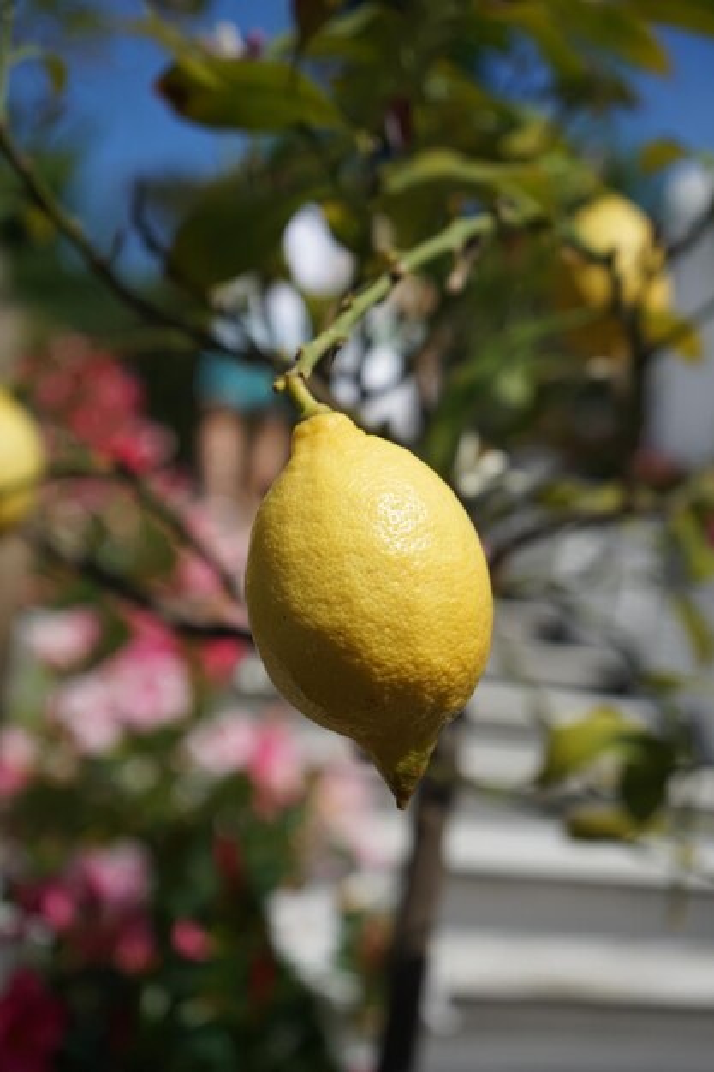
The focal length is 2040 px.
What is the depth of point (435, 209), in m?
0.62
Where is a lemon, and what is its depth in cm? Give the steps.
Location: (370, 595)
Edges: (326, 413), (404, 804)
Apparent size = √((404 − 326)² + (804 − 413)²) = 399 px
True size ≈ 9.2 cm
Depth = focal length × true size ÷ apparent size = 2040 × 9.2 ÷ 399 = 47.0 cm
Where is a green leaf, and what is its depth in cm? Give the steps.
Location: (493, 177)
Edges: (386, 170), (593, 182)
Apparent size = √((593 − 386)² + (182 − 170)²) = 207 px
True size ≈ 6.2 cm
Depth = focal length × true size ÷ apparent size = 2040 × 6.2 ÷ 207 = 61.1 cm
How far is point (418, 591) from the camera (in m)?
0.47
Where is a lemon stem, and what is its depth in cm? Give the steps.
Location: (403, 268)
Edges: (276, 387), (529, 206)
Apparent size = √((529 − 276)² + (387 − 206)²) = 311 px
True size ≈ 7.7 cm
Depth = focal length × true size ÷ apparent size = 2040 × 7.7 ÷ 311 = 50.5 cm
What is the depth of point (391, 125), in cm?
63.3
